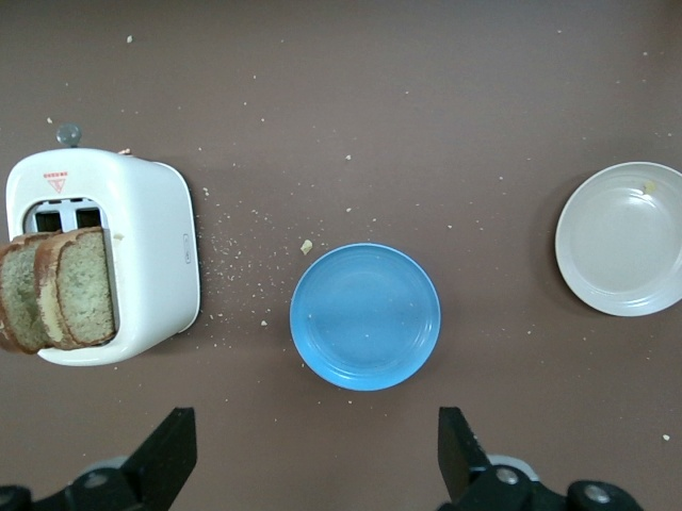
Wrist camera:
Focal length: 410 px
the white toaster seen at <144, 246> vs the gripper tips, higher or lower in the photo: Higher.
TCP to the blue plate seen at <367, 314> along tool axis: 0.393 metres.
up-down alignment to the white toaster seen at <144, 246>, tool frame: Up by 0.053 metres.
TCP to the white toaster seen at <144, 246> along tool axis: 0.263 metres.
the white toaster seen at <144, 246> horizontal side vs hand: Left.
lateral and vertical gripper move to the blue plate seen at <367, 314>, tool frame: Right by 0.040 metres, down by 0.046 metres.
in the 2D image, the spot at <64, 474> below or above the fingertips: Below.
